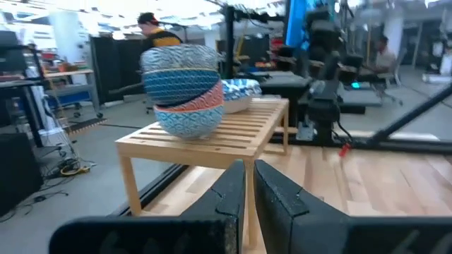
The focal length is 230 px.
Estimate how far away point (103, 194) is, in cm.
199.3
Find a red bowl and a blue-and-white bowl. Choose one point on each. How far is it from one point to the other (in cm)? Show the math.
Red bowl: pixel (209, 99), depth ~ 34.2 cm
Blue-and-white bowl: pixel (188, 124), depth ~ 34.0 cm
Difference across the image ~ 4.8 cm
Depth difference = 34.2 - 34.0 = 0.2 cm
Distance = sqrt(difference across the image**2 + depth difference**2) = sqrt(4.8**2 + 0.2**2) = 4.8 cm
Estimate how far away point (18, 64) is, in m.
2.436
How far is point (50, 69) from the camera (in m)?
3.684
